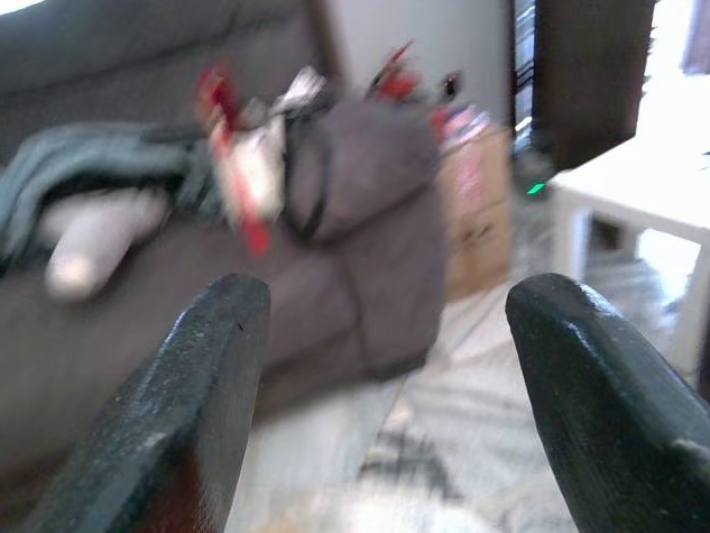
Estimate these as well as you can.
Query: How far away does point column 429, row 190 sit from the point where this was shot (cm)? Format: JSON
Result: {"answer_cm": 82.8}
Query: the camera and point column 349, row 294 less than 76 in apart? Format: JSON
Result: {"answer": true}
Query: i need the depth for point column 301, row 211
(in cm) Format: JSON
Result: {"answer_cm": 78.9}
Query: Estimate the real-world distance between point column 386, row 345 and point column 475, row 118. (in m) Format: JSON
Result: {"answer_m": 0.564}
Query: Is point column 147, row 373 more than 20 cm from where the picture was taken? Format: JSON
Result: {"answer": false}
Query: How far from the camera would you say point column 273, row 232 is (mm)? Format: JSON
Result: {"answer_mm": 845}
